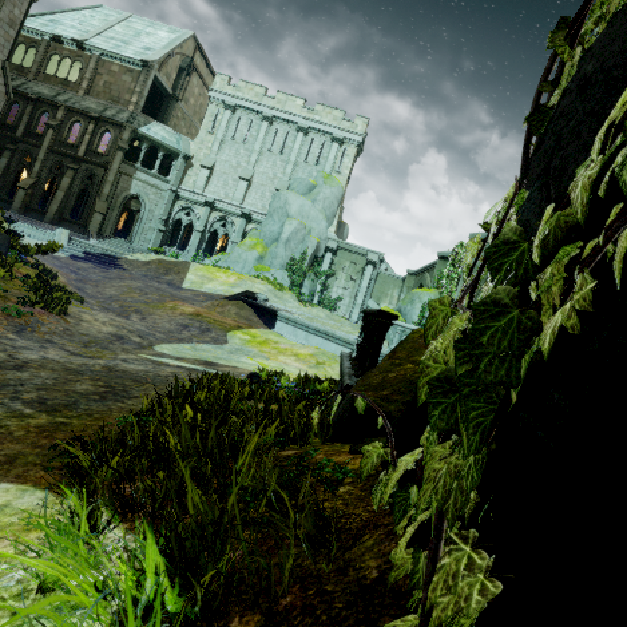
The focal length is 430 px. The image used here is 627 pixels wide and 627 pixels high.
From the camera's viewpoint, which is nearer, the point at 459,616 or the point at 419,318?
the point at 459,616

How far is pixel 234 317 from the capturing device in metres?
17.8

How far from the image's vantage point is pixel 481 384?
141 cm

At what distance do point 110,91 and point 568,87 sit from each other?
130 ft

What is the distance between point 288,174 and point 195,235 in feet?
30.2

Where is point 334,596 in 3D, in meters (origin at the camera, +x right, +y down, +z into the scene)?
(0.09, 1.05, 1.73)

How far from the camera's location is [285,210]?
3343 centimetres

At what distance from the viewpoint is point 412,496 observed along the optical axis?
1.92 m

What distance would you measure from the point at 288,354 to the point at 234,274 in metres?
16.6

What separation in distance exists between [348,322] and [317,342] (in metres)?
14.1

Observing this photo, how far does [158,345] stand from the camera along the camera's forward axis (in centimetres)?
1060

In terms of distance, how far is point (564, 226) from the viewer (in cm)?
139

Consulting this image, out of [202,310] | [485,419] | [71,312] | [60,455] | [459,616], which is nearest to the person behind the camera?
[459,616]

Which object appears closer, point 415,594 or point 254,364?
point 415,594

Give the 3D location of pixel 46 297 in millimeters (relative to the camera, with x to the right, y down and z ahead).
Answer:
(-6273, -443, 10405)

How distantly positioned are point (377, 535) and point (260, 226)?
114 feet

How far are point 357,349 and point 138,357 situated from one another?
15.1 ft

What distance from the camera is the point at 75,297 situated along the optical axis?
12.3m

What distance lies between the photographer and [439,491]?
1.43m

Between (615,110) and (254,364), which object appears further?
(254,364)

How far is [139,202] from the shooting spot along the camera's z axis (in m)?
34.3

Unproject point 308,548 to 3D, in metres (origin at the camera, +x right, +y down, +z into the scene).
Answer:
(-0.02, 0.97, 1.91)

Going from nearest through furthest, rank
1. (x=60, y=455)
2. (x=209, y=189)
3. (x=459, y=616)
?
(x=459, y=616), (x=60, y=455), (x=209, y=189)
